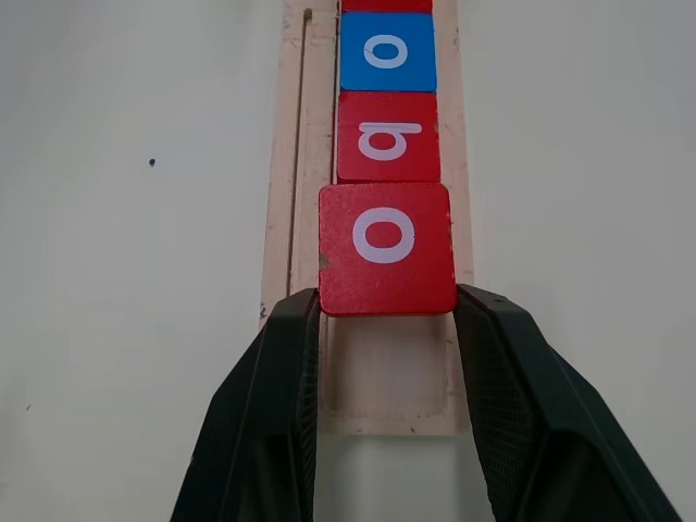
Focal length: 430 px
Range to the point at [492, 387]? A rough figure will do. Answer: about 3in
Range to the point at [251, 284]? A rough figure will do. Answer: about 5in
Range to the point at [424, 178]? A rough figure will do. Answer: about 4in
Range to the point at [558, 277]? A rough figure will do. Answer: about 5in
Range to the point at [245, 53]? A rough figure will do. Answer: about 6in
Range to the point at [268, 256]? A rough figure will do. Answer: about 5in
